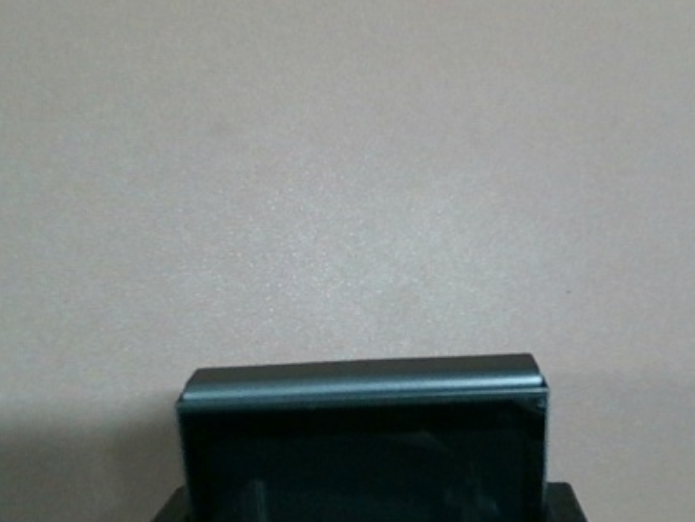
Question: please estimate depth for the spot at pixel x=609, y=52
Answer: about 216 mm

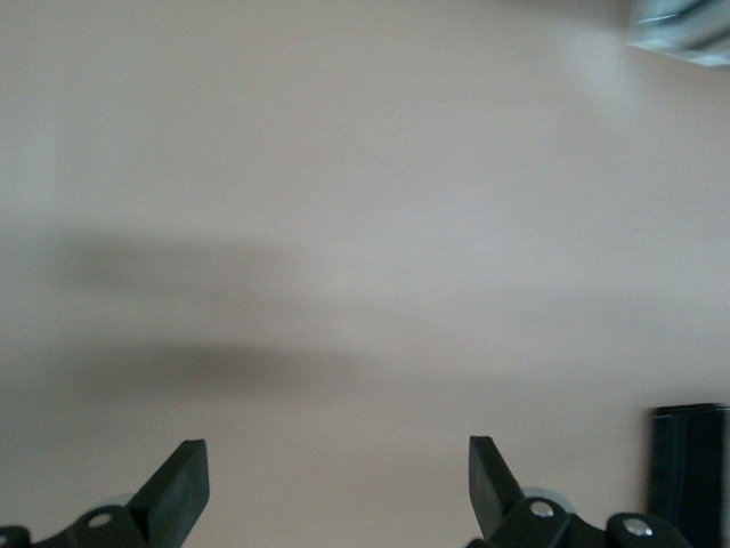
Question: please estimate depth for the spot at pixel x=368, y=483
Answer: about 333 mm

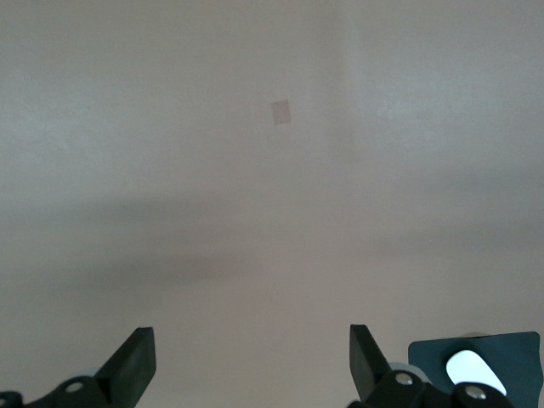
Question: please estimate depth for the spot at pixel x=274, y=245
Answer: about 472 mm

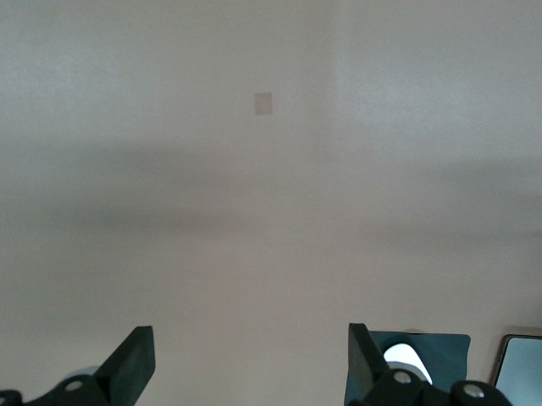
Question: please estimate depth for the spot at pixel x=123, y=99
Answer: about 450 mm

